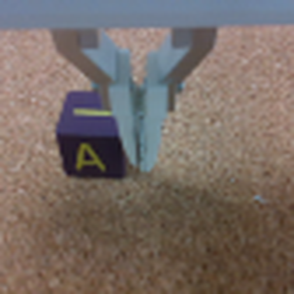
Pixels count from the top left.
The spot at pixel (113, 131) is 3.5 cm above the table.
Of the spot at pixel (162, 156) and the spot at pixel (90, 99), the spot at pixel (90, 99) is higher.
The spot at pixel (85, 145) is 2.7 cm above the table.
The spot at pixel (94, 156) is 1.8 cm above the table.
